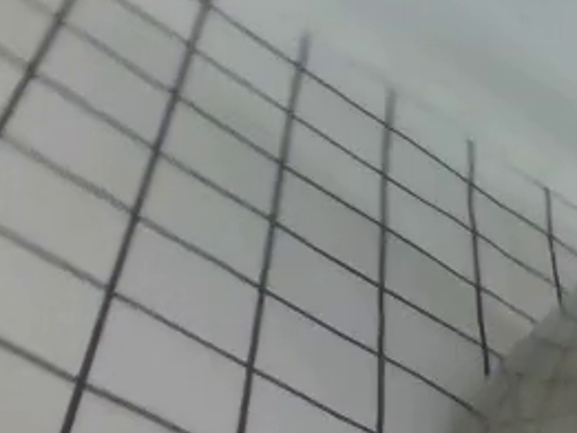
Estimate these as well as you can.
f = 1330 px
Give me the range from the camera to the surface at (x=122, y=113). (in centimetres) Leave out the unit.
45.7
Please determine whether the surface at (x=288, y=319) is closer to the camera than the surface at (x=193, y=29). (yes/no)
yes
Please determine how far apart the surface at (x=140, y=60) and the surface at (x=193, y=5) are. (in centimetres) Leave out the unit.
6.5
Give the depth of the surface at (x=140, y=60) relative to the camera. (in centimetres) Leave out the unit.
48.9
